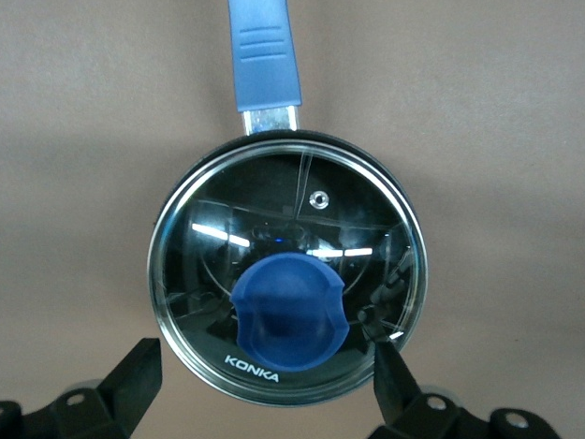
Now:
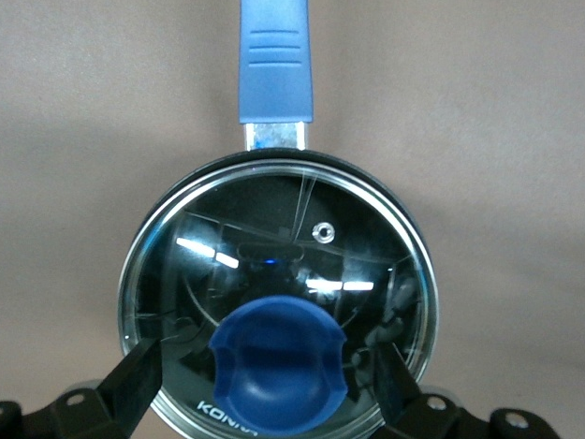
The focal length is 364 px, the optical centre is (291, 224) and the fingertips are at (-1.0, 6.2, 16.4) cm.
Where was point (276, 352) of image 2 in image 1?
[286, 303]
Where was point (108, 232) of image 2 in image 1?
[128, 223]
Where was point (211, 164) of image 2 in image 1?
[216, 150]
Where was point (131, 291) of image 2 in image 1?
[158, 275]
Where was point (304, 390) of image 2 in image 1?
[313, 331]
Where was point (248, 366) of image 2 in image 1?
[264, 315]
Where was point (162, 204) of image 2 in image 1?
[176, 190]
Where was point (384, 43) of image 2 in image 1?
[362, 26]
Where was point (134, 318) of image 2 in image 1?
[164, 298]
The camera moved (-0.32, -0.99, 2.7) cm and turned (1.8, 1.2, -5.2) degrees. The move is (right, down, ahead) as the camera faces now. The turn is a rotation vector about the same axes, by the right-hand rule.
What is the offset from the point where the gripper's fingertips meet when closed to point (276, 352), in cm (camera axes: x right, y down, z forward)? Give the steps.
Match in image 1: (286, 303)
Lens distortion: small
Without the rotation = (286, 303) rotated by (-1.8, -1.2, 5.2) degrees = (271, 314)
Disparity in y = 314 − 352 = -38 px
Pixels from centre = 314 − 224 = 90 px
Depth = (focal length × move down − pixels from centre × move ahead) / disparity = (364 × (-0.99) − 90 × 2.7) / (-38) = (-360.36 − 243) / (-38) = -603.36 / (-38) = 15.9 cm
Right of the camera = (x − centre x) × depth / focal length = (276 − 291) × 15.9 / 364 = -0.7 cm
Down from the camera = (y − centre y) × depth / focal length = (352 − 224) × 15.9 / 364 = 5.6 cm
Offset = (right, down, depth) − fingertips = (-0.7, 5.6, 15.9) − (-1.0, 6.2, 16.4) = (0.3, -0.6, -0.5) cm
Is that point where the fingertips would close? yes
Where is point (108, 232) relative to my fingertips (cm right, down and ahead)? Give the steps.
Match in image 1: (128, 223)
Lens distortion: small
Without the rotation = (128, 223) rotated by (-1.8, -1.2, 5.2) degrees = (119, 219)
Disparity in y = 219 − 232 = -13 px
Pixels from centre = 219 − 224 = -5 px
Depth = (focal length × move down − pixels from centre × move ahead) / disparity = (364 × (-0.99) − (-5) × 2.7) / (-13) = (-360.36 − (-13.5)) / (-13) = -346.86 / (-13) = 26.7 cm
Right of the camera = (x − centre x) × depth / focal length = (108 − 291) × 26.7 / 364 = -13.4 cm
Down from the camera = (y − centre y) × depth / focal length = (232 − 224) × 26.7 / 364 = 0.6 cm
Offset = (right, down, depth) − fingertips = (-13.4, 0.6, 26.7) − (-1.0, 6.2, 16.4) = (-12.4, -5.6, 10.3) cm
Is that point where the fingertips would close? no
